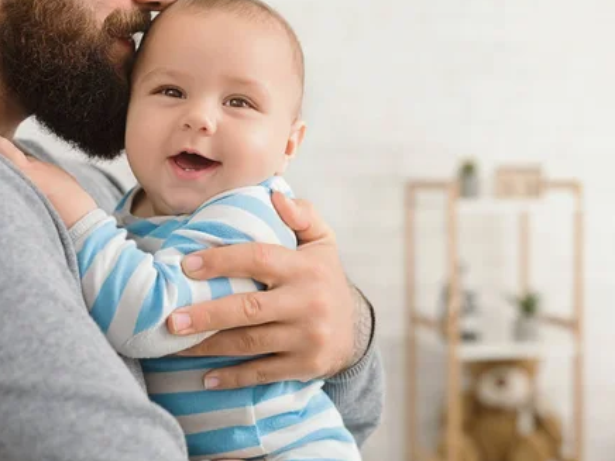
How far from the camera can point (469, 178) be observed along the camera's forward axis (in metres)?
3.11

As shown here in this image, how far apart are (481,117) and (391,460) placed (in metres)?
1.25

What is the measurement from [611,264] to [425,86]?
3.17ft

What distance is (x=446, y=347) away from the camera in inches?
123

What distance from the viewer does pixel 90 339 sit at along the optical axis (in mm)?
834

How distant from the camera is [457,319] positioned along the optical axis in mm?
3110

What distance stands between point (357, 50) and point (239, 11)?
83.1 inches

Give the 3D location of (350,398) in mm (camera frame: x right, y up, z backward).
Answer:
(62, -240, -1388)

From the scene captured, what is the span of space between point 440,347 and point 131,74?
2120 millimetres

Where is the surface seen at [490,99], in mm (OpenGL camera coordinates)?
(650, 467, -3434)

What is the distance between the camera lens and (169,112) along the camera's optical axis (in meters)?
1.23

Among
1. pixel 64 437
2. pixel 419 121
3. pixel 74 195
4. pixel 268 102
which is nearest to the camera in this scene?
pixel 64 437

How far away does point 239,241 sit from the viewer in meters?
1.12

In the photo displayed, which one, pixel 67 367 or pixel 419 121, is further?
pixel 419 121

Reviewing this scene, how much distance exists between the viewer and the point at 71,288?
0.90m

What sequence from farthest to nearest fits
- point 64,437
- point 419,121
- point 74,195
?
point 419,121, point 74,195, point 64,437

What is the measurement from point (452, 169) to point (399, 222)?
27 cm

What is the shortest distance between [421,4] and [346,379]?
227cm

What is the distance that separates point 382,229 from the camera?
3.37m

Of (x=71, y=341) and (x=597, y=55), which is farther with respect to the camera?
(x=597, y=55)

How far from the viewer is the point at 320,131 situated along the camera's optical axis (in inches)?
130

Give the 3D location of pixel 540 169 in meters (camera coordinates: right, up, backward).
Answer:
(0.76, 0.20, -3.13)
